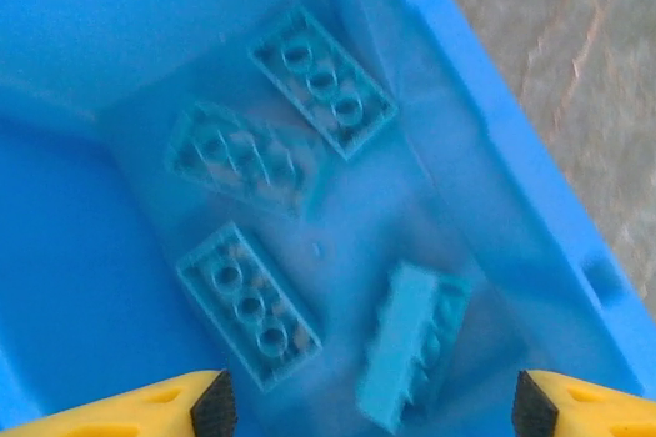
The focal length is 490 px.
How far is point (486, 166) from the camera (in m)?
0.140
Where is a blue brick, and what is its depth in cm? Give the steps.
Position in the image: (246, 300)
Endpoints: (202, 242), (298, 366)
Size in pixels = √((298 - 202)² + (366 - 242)²) = 157 px
Real size ≈ 6.7 cm
Depth = focal length × real size / size in pixels = 490 × 6.7 / 157 = 20.9 cm
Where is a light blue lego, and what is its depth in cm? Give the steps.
Position in the image: (299, 56)
Endpoints: (273, 28), (373, 135)
Size in pixels = √((373 - 273)² + (135 - 28)²) = 146 px
Real size ≈ 6.5 cm
Depth = focal length × real size / size in pixels = 490 × 6.5 / 146 = 21.8 cm
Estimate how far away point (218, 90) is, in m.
0.234
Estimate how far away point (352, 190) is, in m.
0.230
